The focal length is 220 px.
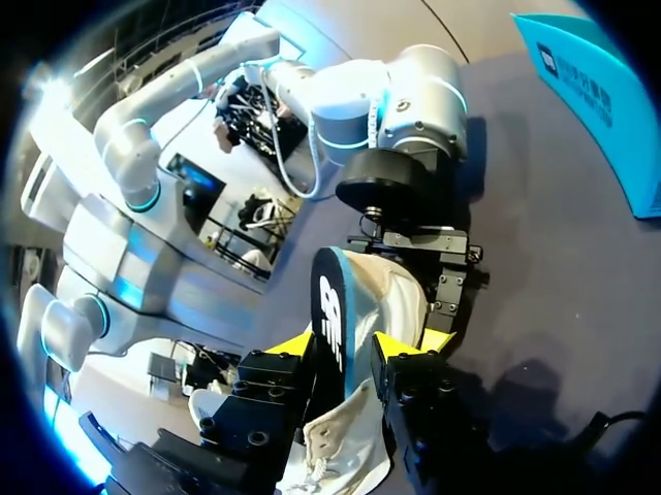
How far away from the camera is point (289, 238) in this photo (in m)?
0.512

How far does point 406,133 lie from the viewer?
17.7 cm

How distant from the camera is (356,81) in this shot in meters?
0.203

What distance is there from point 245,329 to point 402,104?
0.812 metres

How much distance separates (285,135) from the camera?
1.168m

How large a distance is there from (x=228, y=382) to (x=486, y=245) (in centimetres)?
271.9

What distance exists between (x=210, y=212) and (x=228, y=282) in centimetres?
195.5

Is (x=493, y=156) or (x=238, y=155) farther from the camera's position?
(x=238, y=155)

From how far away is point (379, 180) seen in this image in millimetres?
127

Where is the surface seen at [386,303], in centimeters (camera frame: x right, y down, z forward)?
(2.6, 3.1, 13.1)

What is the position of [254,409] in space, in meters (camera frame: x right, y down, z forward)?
(-0.032, 0.055, 0.057)

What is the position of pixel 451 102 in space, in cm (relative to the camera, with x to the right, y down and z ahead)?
(10.9, -15.4, 16.3)

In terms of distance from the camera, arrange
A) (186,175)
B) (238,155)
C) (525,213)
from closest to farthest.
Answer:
(525,213) → (186,175) → (238,155)

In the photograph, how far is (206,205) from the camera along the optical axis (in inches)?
84.64

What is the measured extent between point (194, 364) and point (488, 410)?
258.8 centimetres

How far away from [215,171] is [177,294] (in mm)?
2537

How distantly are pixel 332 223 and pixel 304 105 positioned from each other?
0.231 meters

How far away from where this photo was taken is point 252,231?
8.409 ft

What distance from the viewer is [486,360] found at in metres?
0.136

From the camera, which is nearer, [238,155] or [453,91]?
[453,91]

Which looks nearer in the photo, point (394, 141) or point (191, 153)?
point (394, 141)

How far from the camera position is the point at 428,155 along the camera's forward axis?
6.20 inches

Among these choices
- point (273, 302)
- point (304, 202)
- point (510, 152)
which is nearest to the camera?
point (510, 152)
